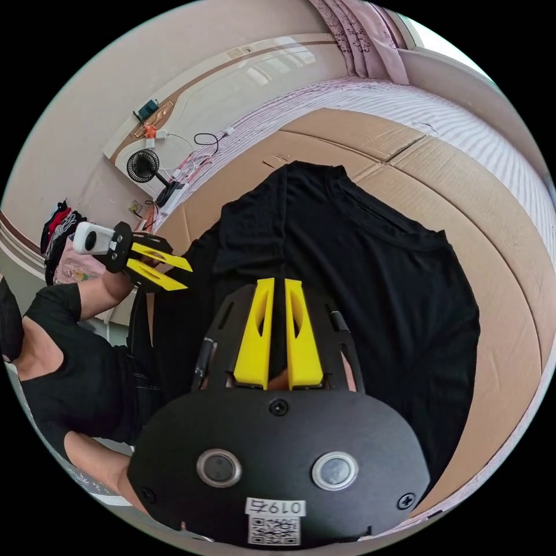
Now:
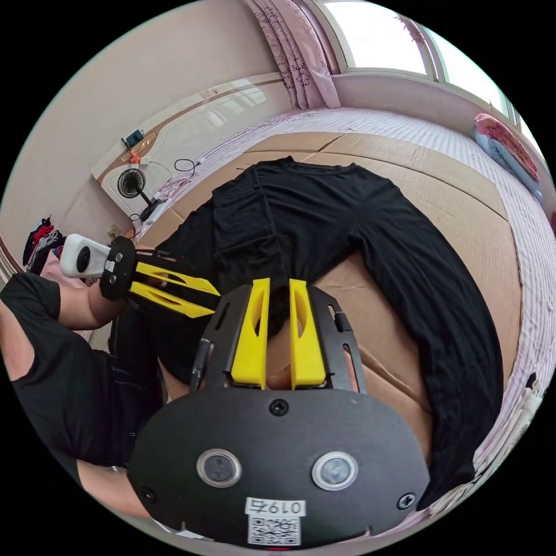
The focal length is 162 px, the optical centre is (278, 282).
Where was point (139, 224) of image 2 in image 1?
[156, 210]
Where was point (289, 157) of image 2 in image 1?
[339, 168]
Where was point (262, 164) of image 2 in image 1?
[297, 167]
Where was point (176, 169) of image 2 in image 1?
[197, 143]
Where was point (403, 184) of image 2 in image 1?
[489, 310]
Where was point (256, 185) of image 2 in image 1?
[279, 224]
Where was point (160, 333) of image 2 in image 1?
[168, 391]
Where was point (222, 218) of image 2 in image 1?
[224, 279]
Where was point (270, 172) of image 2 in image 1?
[306, 194]
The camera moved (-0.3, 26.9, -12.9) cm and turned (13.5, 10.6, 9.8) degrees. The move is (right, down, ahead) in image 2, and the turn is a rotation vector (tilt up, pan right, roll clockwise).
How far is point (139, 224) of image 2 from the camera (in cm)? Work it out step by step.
Match in image 1: (156, 210)
Lens distortion: too large to triangulate
Depth by eye ≈ 83.7 cm
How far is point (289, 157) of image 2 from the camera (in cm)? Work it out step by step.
Match in image 1: (339, 168)
Lens distortion: too large to triangulate
Depth by eye ≈ 49.6 cm
